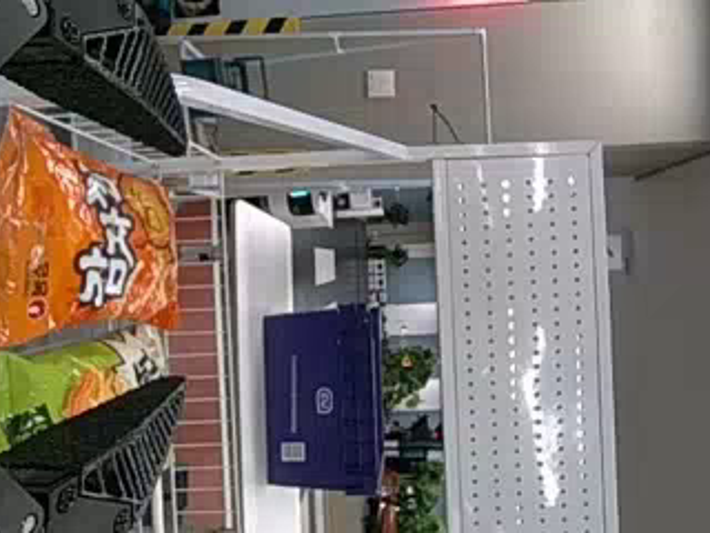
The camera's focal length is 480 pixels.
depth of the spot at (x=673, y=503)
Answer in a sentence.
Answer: Looking through the camera, the spot at (x=673, y=503) is about 2.55m away.
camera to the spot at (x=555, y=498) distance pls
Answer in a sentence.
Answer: The z-distance from the camera to the spot at (x=555, y=498) is 0.54m.
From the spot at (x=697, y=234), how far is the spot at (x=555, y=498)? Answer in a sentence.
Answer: The distance from the spot at (x=697, y=234) to the spot at (x=555, y=498) is 2.32m.
